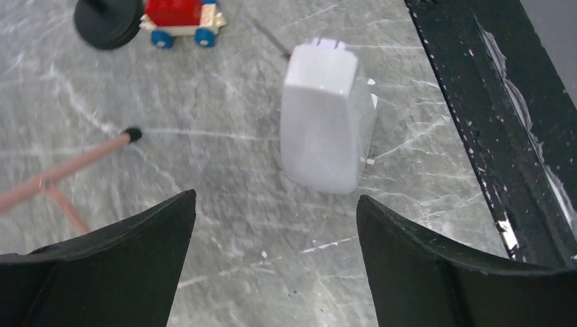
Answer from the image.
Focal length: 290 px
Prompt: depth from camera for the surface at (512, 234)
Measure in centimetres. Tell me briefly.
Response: 30.7 cm or so.

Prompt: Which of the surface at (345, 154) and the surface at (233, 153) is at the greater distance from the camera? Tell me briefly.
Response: The surface at (233, 153).

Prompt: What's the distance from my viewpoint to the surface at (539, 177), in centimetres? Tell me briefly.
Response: Roughly 31.1 cm.

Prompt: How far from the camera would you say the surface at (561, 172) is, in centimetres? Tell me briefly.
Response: Approximately 30.5 cm.

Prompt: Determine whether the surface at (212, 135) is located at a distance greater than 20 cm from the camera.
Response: yes

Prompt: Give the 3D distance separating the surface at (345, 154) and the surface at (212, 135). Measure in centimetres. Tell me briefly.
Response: It comes to 21.2 cm.

